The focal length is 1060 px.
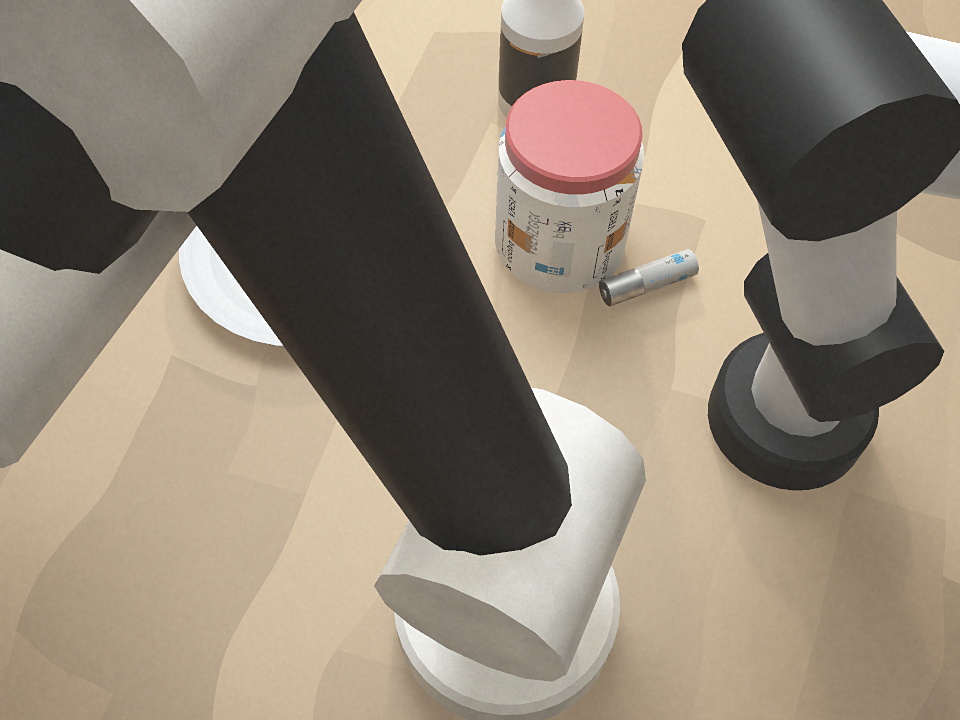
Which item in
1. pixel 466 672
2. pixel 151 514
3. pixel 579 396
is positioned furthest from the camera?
pixel 579 396

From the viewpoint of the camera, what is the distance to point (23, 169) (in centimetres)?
26.8

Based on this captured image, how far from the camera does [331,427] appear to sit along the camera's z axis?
64.9 centimetres

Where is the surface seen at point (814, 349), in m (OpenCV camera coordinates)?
(0.166, -0.005, 0.528)

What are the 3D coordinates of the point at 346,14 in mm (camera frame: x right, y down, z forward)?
(-35, -91, 279)

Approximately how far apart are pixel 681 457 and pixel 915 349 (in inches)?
6.55

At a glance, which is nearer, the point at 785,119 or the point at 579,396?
the point at 785,119

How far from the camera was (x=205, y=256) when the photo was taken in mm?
700

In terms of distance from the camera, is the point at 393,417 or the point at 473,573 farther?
the point at 473,573

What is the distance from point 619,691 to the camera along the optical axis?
56.9 centimetres

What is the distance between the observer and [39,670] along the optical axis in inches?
22.46

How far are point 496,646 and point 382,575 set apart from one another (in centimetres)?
6.0

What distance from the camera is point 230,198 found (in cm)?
28.6

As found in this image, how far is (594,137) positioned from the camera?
622 mm

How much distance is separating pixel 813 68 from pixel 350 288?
0.564ft

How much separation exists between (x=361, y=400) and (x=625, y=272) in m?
0.370

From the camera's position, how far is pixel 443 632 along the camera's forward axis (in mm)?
480
